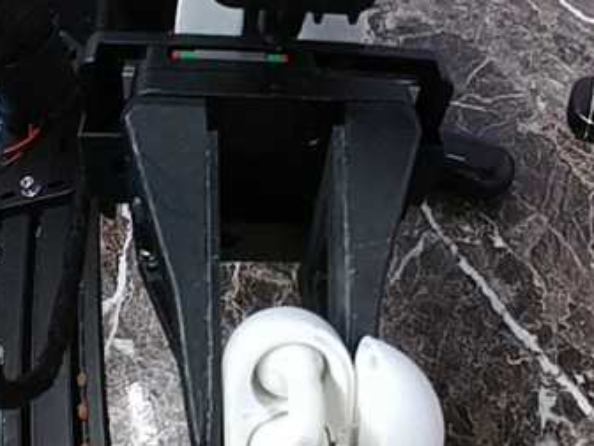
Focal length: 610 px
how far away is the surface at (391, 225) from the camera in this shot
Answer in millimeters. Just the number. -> 132
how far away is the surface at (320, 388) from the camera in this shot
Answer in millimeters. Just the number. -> 105
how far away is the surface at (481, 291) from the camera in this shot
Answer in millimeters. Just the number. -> 302
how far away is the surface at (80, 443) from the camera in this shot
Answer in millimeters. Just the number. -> 275
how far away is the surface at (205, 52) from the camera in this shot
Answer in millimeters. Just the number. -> 150
